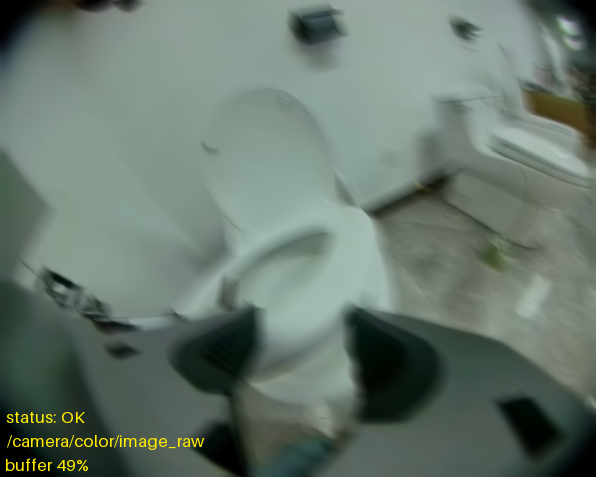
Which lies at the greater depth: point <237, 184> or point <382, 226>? point <382, 226>
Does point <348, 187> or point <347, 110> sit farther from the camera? point <347, 110>
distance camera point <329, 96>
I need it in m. 0.511m
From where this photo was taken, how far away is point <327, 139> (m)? 0.329m
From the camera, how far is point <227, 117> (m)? 0.330m
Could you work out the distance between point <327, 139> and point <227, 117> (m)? 0.279m
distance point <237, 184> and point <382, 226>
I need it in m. 0.813m
